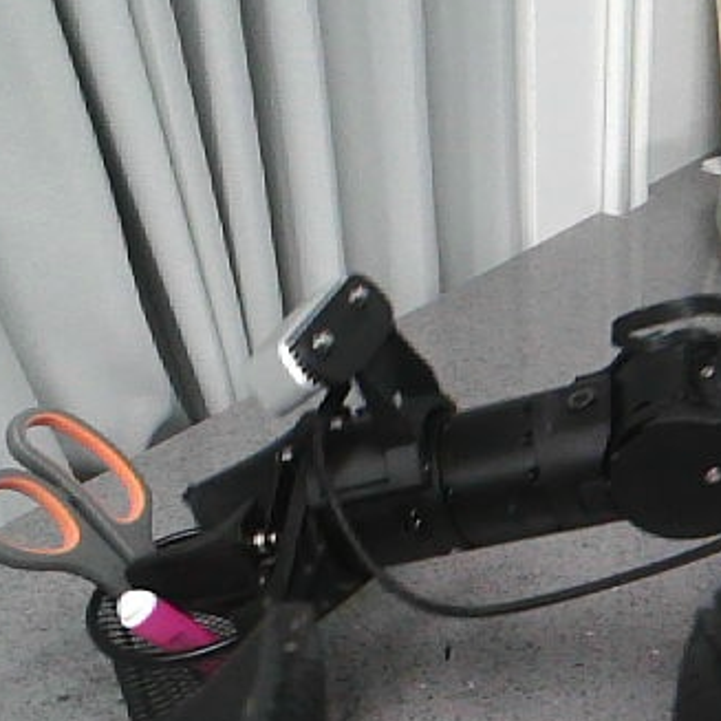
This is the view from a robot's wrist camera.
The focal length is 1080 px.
distance from fingertips to the scissors handle @ column 124, row 528? Round it. Write numbers in words.
Answer:
thirty-eight centimetres
